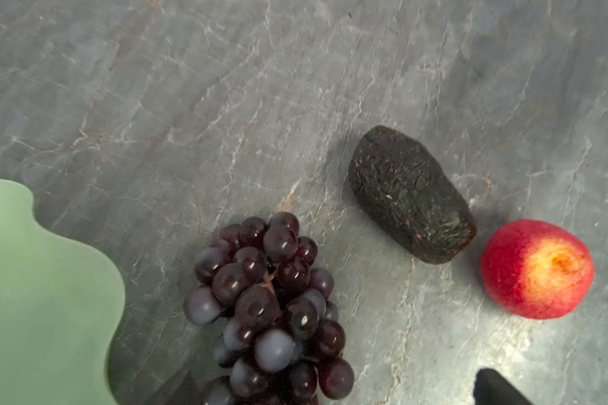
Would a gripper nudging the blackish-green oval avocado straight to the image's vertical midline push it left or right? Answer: left
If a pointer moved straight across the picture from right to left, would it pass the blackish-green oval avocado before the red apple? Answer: no
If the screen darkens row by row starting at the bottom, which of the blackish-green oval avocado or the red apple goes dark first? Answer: the red apple
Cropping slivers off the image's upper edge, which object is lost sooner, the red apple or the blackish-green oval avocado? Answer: the blackish-green oval avocado
